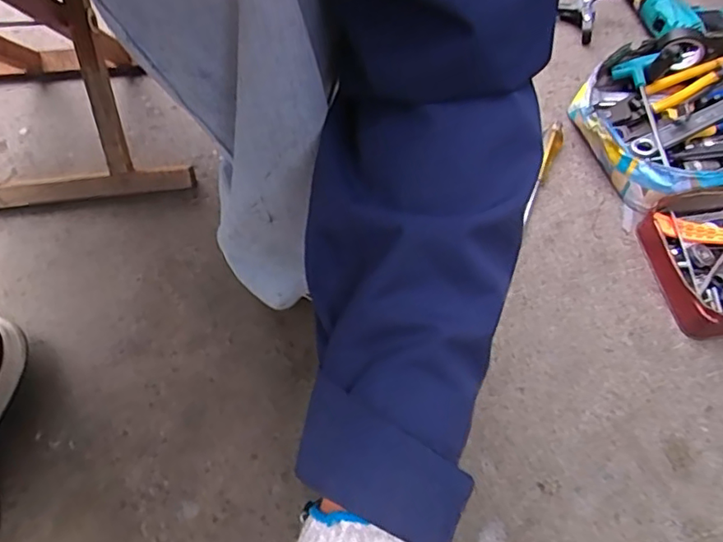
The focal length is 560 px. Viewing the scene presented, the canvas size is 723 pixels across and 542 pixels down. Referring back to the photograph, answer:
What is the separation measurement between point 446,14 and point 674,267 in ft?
1.548

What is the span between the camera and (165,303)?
2.015 ft

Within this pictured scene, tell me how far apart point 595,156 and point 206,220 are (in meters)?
0.484

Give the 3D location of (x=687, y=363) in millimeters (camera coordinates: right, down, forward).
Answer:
(337, 96, 555)

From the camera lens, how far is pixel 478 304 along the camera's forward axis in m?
0.257

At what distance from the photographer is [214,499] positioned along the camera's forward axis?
0.514 metres

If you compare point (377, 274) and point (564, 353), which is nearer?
point (377, 274)

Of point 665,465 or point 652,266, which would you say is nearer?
point 665,465

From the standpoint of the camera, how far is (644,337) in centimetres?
57.6

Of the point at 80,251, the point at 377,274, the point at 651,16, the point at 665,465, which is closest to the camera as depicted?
the point at 377,274

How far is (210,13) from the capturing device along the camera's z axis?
281mm

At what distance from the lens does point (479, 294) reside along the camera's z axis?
25.8 cm

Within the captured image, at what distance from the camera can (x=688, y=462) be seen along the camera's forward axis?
0.505m

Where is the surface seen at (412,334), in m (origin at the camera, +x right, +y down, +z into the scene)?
(0.022, 0.028, 0.242)

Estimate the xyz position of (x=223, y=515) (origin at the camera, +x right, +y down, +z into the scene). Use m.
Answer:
(-0.121, 0.217, 0.508)

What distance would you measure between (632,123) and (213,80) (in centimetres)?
59.0

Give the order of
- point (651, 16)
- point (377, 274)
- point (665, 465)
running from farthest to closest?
1. point (651, 16)
2. point (665, 465)
3. point (377, 274)

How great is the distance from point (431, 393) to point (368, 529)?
0.060 metres

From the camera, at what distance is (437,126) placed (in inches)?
10.18

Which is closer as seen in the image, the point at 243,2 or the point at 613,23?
the point at 243,2

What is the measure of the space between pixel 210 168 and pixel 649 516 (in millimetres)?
606

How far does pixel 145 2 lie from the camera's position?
28.4 cm

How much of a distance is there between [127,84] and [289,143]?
0.561 metres
